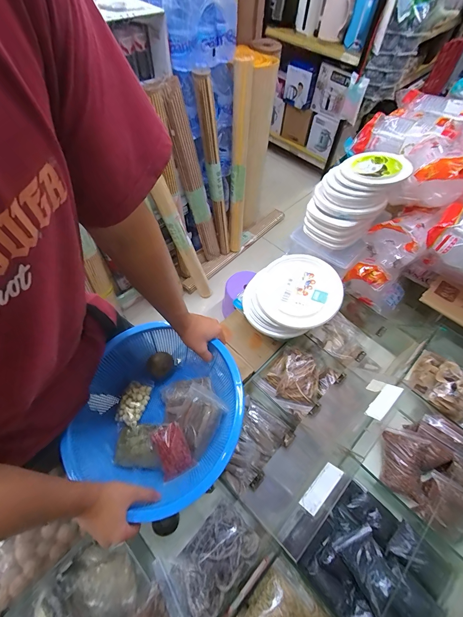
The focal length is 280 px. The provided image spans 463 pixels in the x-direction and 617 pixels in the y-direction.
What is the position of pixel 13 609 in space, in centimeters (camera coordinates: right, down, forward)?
(-37.9, 52.5, 49.4)

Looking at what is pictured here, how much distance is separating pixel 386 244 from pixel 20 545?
1010mm

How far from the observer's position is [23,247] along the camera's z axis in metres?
0.209

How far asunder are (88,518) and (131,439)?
160 mm

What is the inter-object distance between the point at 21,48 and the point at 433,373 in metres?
0.849

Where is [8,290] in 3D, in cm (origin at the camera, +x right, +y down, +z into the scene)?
(-17.2, -1.4, 21.9)

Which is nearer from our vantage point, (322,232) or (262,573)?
(262,573)

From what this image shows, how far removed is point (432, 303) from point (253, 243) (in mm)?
1272

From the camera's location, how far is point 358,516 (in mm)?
546

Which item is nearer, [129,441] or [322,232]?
[129,441]

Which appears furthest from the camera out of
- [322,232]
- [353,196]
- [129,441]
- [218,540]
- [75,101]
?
[322,232]

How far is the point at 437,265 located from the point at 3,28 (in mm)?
852

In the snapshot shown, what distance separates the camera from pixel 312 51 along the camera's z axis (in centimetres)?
170.4

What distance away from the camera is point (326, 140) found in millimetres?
1952

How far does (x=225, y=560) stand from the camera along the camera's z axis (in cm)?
48.2

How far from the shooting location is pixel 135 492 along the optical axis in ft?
1.603

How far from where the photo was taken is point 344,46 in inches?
62.63

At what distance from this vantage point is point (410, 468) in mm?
558

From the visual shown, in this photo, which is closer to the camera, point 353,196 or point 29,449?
point 29,449

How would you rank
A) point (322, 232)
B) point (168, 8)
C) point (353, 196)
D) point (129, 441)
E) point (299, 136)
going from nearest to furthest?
1. point (129, 441)
2. point (353, 196)
3. point (322, 232)
4. point (168, 8)
5. point (299, 136)

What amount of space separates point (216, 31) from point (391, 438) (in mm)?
1399

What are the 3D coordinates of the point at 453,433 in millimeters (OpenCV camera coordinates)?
(424, 239, 542)

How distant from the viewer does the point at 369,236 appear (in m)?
0.738
